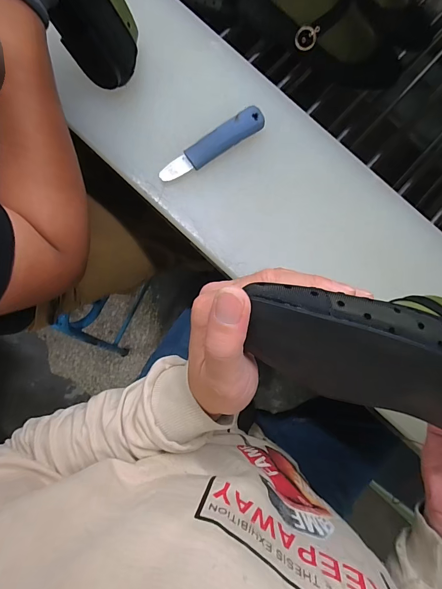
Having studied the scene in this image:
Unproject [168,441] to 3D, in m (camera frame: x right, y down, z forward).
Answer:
(-0.043, 0.121, 0.274)

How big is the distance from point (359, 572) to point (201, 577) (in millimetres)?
143

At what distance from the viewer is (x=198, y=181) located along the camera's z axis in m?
0.44

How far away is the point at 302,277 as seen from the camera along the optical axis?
0.21 metres

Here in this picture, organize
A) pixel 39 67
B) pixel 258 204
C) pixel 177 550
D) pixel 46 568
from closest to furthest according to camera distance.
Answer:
pixel 46 568 → pixel 177 550 → pixel 39 67 → pixel 258 204

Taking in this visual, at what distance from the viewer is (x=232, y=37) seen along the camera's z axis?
1.753 feet

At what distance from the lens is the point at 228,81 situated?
459 millimetres

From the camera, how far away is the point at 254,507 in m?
0.27

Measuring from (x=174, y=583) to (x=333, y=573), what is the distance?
0.14 metres

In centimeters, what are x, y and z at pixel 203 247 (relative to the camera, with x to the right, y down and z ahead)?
(-2.2, -6.0, 43.0)

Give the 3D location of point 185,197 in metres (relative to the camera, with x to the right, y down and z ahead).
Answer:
(-0.046, -0.126, 0.436)

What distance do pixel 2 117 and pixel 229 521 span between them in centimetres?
37.7

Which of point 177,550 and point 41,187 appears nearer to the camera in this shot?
point 177,550

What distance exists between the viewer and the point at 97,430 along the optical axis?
30.3cm

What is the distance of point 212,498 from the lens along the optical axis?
24.9cm

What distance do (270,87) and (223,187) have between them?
0.16m

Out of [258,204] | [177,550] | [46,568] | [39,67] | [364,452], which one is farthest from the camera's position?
[364,452]

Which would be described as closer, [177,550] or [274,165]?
[177,550]

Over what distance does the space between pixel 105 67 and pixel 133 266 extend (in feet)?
1.11

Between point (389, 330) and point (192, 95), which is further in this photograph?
point (192, 95)

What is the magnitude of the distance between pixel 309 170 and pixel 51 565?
1.499 feet

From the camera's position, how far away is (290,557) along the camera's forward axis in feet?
0.80

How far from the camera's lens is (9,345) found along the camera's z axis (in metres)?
1.06
